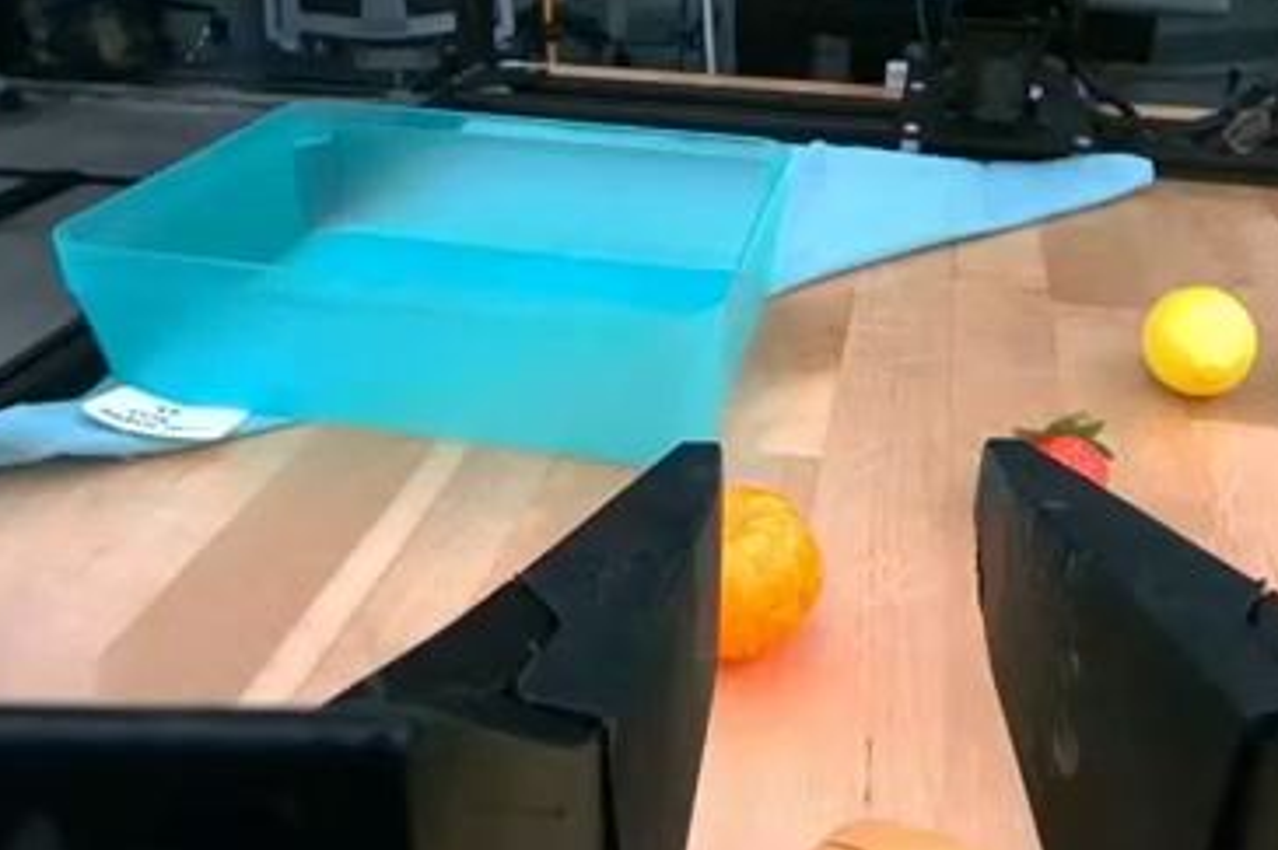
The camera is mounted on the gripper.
If the gripper always grabs whichever remaining object is closest to the camera, would it grab the lemon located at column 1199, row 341 earlier than the orange ball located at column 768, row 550?
no
If this photo were mirrored by mistake, on which side of the orange ball would the lemon appear, left or right?
left
Would shoving the lemon leftward bring it closer to the middle of the picture?
yes
In a coordinate system for this image where y increases upward, would the orange ball get a higher y value than the lemon?
no
Suppose both were swapped for identical balls at the same spots. Which ball would appear tinier, the lemon or the orange ball?
the lemon
After turning the picture upside down, would the lemon end up nearer the top edge than the orange ball?
no
